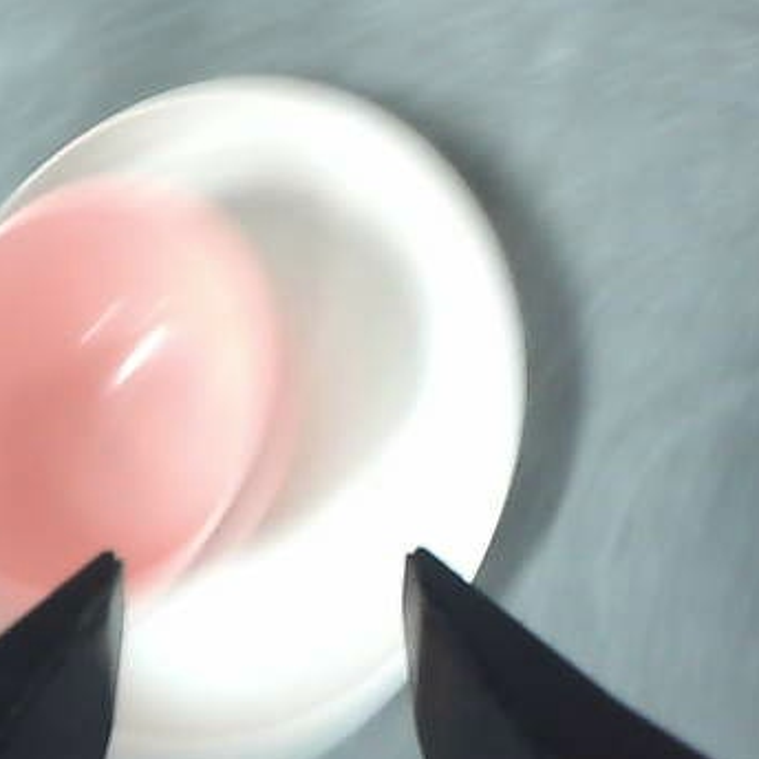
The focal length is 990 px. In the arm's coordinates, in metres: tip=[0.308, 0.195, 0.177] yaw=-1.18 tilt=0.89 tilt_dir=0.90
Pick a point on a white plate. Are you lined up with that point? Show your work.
White plate: pixel (268, 656)
Going straight down, the gripper lands at: (565, 663)
Gap right in the picture ≈ -0.078 m
Gap up in the picture ≈ 0.003 m
Picture right, in the arm's axes = (cos(yaw), sin(yaw)) = (cos(-1.18), sin(-1.18)) = (0.381, -0.925)
Picture up, in the arm's axes = (-sin(yaw), cos(yaw)) = (0.925, 0.381)
Move = gap right * picture right + gap up * picture up = -0.078 * (0.381, -0.925) + 0.003 * (0.925, 0.381) = (-0.027, 0.073) m
Goal = tip + move = (0.308, 0.195) + (-0.027, 0.073) = (0.281, 0.268) m
Distance to move = sqrt((-0.027)^2 + 0.073^2) = 0.078 m
Lined up (within 0.02 m)? 0.078 >= 0.02, so no
